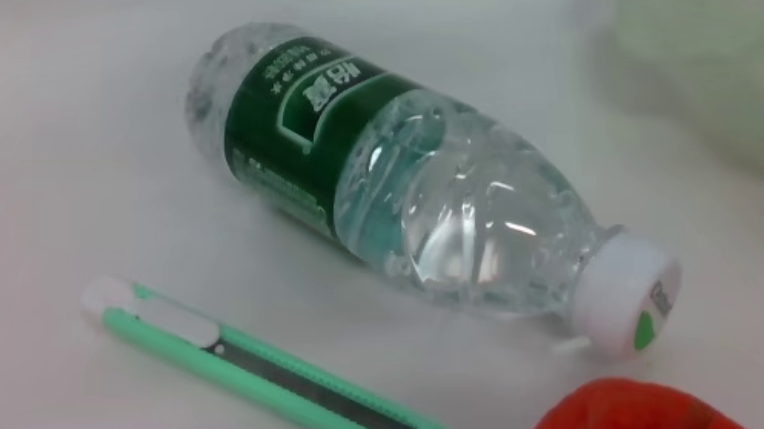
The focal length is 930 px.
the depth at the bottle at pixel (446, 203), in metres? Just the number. 0.276
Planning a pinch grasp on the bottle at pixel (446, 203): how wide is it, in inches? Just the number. 2.3
